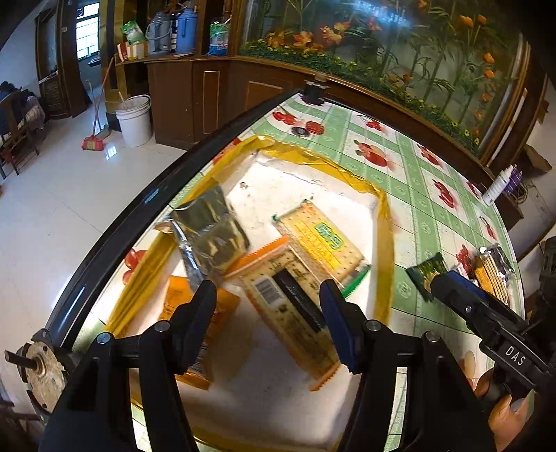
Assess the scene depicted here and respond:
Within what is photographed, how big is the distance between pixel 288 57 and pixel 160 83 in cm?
87.3

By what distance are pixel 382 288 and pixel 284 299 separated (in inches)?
3.65

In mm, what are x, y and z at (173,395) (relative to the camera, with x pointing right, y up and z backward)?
(-27, -48, -43)

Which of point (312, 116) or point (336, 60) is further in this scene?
point (336, 60)

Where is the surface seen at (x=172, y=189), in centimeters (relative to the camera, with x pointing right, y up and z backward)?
(-10.9, 4.4, -22.5)

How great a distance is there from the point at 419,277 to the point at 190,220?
0.835 ft

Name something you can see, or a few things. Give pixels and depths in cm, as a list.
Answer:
- yellow-rimmed tray (384,226): 21.5 cm

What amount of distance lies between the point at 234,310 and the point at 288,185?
0.166 meters

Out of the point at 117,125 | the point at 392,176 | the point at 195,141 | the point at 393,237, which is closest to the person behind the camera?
the point at 393,237

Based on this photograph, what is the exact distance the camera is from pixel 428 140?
3.110 feet

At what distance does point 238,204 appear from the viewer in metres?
0.235

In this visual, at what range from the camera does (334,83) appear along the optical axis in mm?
957

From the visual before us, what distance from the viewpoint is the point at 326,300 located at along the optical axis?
0.100 metres

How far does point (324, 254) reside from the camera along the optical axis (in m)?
0.191

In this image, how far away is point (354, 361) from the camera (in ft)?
0.201

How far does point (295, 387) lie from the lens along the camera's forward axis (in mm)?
131

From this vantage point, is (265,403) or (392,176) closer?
(265,403)

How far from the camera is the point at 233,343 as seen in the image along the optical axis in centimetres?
14.8
